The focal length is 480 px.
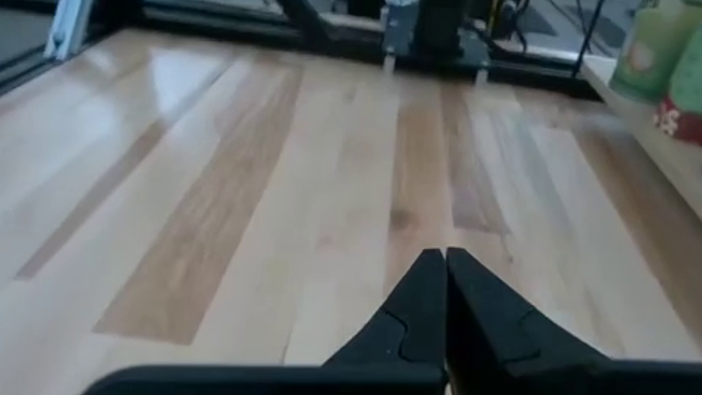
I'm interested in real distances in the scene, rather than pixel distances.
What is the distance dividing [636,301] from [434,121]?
24.3 centimetres

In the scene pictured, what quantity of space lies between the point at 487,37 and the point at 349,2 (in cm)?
44.6

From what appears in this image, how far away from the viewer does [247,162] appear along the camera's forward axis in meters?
0.366

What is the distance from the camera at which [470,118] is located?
46.8 centimetres

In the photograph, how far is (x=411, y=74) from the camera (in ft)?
1.808

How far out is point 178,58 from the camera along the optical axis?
52.4 centimetres

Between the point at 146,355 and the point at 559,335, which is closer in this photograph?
the point at 559,335

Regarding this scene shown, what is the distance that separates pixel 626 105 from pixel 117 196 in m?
0.419

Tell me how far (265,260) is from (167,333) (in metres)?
0.067

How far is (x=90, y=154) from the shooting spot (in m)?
0.357

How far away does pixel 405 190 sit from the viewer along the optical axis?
35.2cm

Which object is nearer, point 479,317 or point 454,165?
point 479,317

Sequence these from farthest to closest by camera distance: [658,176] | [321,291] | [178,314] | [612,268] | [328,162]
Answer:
1. [658,176]
2. [328,162]
3. [612,268]
4. [321,291]
5. [178,314]

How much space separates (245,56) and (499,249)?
0.372 metres

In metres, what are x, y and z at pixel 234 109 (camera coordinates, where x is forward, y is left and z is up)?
(0.436, 0.102, 0.078)

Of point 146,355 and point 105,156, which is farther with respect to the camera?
point 105,156

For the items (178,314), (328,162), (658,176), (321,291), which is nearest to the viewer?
(178,314)

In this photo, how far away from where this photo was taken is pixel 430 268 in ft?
0.301

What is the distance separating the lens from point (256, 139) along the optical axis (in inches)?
15.62

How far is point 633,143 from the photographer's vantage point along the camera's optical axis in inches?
17.91

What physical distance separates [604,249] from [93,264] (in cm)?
31.5

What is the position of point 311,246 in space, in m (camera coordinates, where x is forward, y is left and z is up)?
(0.295, 0.023, -0.030)

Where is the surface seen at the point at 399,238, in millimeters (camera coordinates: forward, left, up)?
(308, -32, -26)
